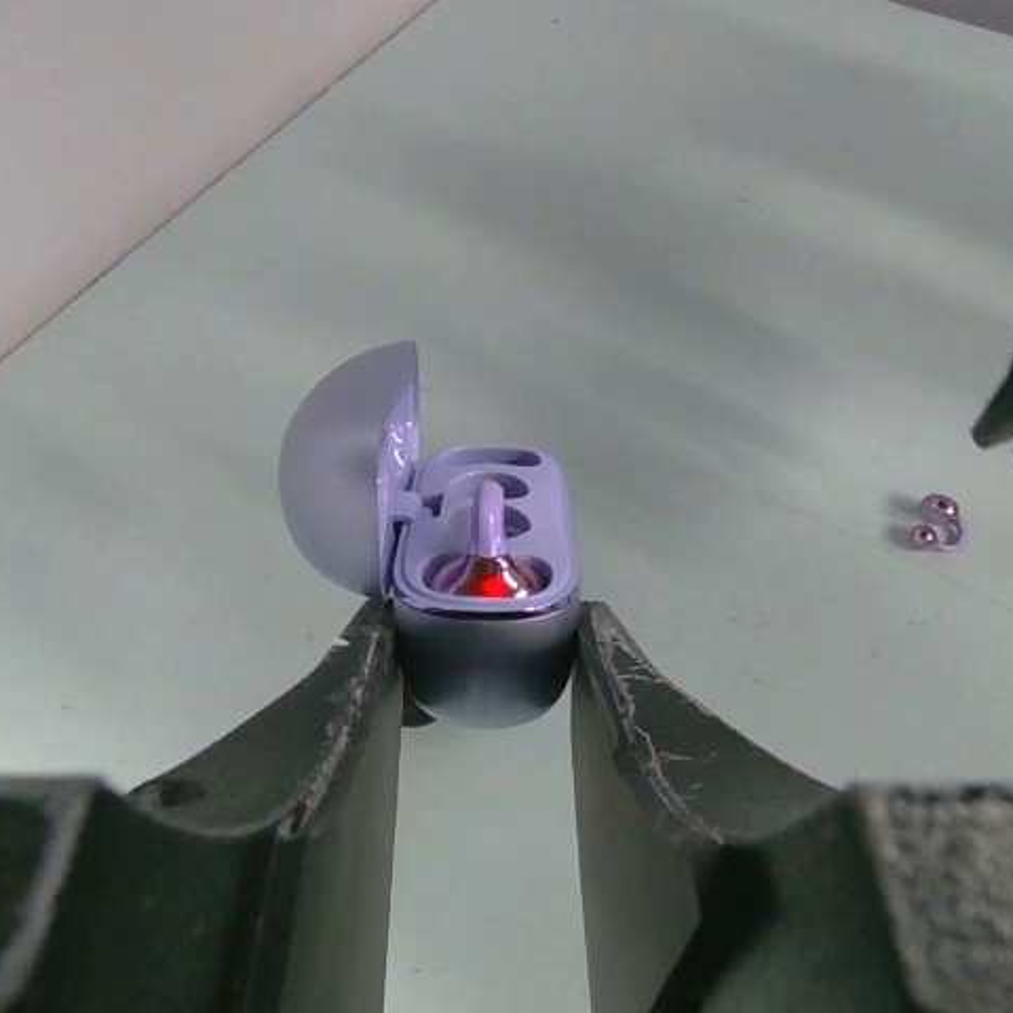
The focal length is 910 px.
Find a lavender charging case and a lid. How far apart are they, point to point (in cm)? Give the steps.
Lavender charging case: at (378, 505), depth ≈ 12.6 cm
Lid: at (347, 459), depth ≈ 12.7 cm
Gap across the image ≈ 0.8 cm
Depth gap = 12.7 - 12.6 = 0.1 cm
Straight-line distance = √(gap across the image² + depth gap²) = √(0.8² + 0.1²) = 0.8 cm
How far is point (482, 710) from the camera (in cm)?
10.9
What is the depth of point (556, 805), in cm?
7.2
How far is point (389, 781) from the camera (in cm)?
7.9
